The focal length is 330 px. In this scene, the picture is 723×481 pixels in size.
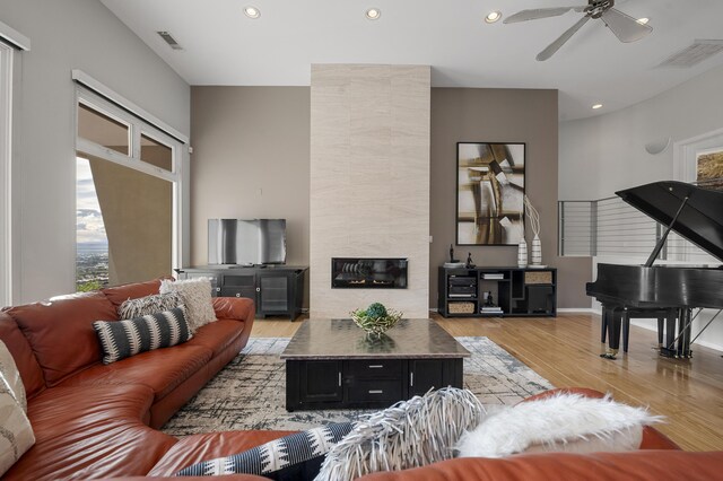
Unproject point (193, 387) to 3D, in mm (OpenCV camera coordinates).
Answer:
(-1093, 960, 2154)

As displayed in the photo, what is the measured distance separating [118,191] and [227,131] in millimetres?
1984

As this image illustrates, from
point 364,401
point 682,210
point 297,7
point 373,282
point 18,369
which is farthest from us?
point 373,282

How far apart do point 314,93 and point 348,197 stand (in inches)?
58.8

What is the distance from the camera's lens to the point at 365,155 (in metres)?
4.55

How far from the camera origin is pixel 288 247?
5176 mm

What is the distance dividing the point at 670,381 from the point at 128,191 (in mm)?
5610

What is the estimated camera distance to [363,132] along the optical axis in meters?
4.55

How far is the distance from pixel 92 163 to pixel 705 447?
202 inches

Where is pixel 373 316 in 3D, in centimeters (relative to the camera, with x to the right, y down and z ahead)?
(8, 55, 237)

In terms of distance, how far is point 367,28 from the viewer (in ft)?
12.2

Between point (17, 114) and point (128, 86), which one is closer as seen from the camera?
point (17, 114)

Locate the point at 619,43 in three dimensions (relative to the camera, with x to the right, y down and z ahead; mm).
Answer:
(3029, -2313, 3881)

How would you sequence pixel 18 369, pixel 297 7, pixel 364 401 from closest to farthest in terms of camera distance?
pixel 18 369 < pixel 364 401 < pixel 297 7

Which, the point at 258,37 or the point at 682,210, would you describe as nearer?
the point at 682,210

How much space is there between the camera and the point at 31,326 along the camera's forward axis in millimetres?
1707

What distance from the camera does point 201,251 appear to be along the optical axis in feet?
17.0

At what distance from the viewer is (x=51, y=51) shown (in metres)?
2.67

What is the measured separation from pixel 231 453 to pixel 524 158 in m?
5.46

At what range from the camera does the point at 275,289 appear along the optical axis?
15.2 feet

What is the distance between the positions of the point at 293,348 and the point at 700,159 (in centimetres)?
588

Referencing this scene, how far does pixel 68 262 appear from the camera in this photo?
2.88m

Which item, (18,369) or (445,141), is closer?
(18,369)
